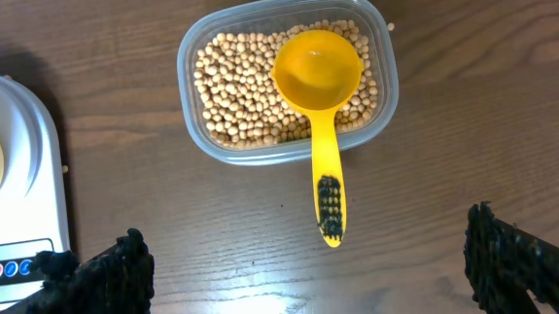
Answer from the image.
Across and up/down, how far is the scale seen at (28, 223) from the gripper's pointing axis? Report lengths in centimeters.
Left 24.5 cm, down 11.8 cm.

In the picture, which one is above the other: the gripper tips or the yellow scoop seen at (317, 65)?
The yellow scoop seen at (317, 65).

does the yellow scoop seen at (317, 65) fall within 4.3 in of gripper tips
Nope.

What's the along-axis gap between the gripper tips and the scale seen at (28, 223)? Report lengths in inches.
Roughly 6.0 in.

